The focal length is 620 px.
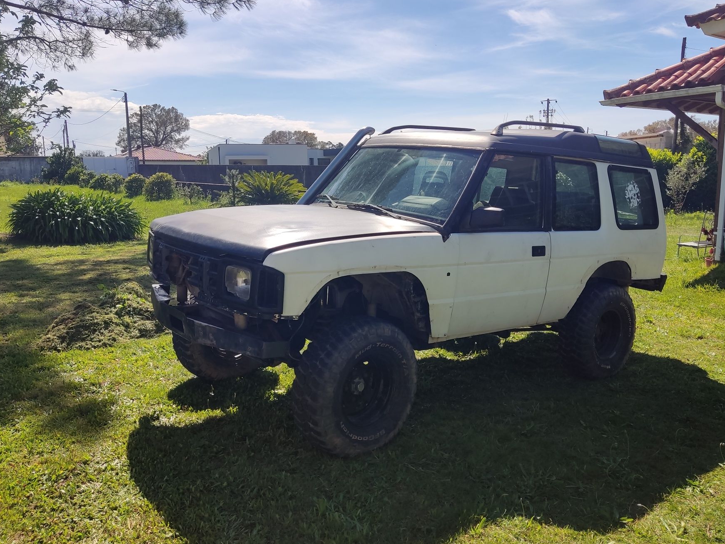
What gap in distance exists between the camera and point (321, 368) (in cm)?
358

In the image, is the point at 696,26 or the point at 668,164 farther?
the point at 668,164

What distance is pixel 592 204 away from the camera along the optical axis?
515cm

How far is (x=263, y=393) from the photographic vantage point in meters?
4.86

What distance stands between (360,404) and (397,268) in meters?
0.94

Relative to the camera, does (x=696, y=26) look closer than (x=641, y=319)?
No

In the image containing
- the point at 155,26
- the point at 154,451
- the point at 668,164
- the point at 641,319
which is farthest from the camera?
the point at 668,164

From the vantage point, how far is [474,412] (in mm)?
4658

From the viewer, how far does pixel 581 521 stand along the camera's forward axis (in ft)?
10.9

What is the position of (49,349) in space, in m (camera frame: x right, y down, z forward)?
(-2.89, 0.72, 5.81)

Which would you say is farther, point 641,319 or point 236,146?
point 236,146

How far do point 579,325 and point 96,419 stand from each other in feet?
12.3

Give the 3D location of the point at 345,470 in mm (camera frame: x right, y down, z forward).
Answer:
(-104, 1190, 3730)

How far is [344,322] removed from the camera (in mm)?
3811

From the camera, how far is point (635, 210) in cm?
553

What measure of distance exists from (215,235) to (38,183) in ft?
126

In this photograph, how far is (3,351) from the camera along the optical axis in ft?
18.7

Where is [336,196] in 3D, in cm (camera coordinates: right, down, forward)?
(-21, -60, 492)

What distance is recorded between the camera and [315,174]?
2793 centimetres

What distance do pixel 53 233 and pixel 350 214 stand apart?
11302 mm

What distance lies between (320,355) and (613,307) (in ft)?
9.68

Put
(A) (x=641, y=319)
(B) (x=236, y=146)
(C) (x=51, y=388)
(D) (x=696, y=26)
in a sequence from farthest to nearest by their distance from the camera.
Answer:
(B) (x=236, y=146) > (D) (x=696, y=26) > (A) (x=641, y=319) > (C) (x=51, y=388)

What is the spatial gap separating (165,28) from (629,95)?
966 centimetres
